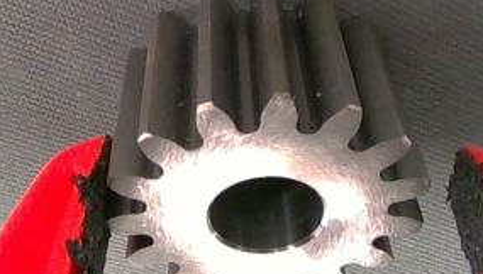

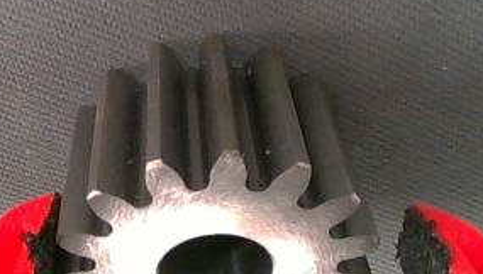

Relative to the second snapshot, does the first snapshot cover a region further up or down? Down.
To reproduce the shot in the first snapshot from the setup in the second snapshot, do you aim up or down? Down.
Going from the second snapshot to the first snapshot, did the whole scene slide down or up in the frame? Up.
